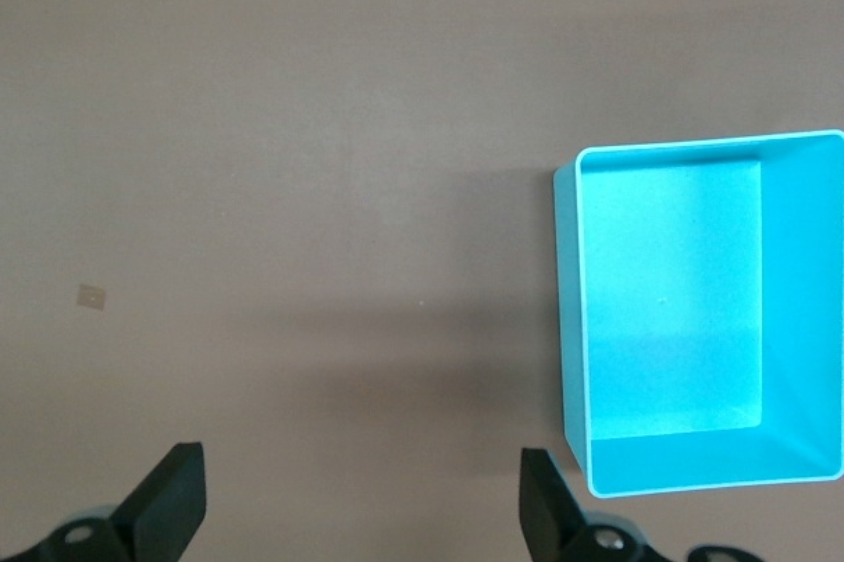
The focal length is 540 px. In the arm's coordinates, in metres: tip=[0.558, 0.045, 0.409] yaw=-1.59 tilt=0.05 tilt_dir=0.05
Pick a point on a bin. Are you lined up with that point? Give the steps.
Bin: pixel (574, 333)
Where the gripper would land: (390, 295)
Gap right in the picture ≈ 0.178 m
Gap up in the picture ≈ -0.032 m
Picture right, in the arm's axes = (cos(yaw), sin(yaw)) = (cos(-1.59), sin(-1.59)) = (-0.019, -1.000)
Picture up, in the arm's axes = (-sin(yaw), cos(yaw)) = (1.000, -0.019)
Move = gap right · picture right + gap up · picture up = 0.178 · (-0.019, -1.000) + (-0.032) · (1.000, -0.019) = (-0.035, -0.177) m
Target = tip + move = (0.558, 0.045) + (-0.035, -0.177) = (0.523, -0.132) m
Distance to move = √((-0.035)² + (-0.177)²) = 0.180 m
Lined up (within 0.02 m)? 0.180 ≥ 0.02, so no
